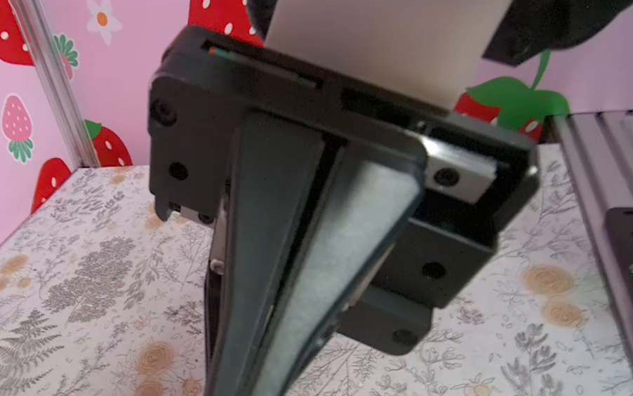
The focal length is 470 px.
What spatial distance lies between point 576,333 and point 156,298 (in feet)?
1.24

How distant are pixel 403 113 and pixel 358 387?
0.29 metres

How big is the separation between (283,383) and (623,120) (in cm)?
70.1

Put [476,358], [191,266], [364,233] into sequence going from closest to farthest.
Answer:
1. [364,233]
2. [476,358]
3. [191,266]

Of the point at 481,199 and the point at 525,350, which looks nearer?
the point at 481,199

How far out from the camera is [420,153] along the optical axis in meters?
0.13

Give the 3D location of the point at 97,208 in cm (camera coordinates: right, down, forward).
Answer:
(-33.0, 1.1, 66.6)

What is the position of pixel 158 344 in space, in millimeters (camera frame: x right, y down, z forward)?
(-154, 134, 429)

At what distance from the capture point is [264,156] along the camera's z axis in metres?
0.12

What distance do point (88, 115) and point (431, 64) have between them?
0.81m

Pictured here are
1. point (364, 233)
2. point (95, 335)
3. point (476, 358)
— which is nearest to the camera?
point (364, 233)

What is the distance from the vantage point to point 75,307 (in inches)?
19.02

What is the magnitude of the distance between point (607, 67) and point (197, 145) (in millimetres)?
668

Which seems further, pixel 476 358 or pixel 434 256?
pixel 476 358

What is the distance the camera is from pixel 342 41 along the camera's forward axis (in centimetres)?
13.1

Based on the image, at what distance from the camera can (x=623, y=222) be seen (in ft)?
1.68

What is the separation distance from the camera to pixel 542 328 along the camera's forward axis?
426mm

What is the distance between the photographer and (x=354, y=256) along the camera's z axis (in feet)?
0.36

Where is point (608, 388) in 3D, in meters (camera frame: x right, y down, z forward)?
(0.199, 0.130, 0.377)

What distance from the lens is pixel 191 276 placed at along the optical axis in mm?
512

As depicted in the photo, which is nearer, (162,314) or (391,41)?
(391,41)

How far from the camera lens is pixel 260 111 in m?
0.12

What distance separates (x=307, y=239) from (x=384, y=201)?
2.0cm
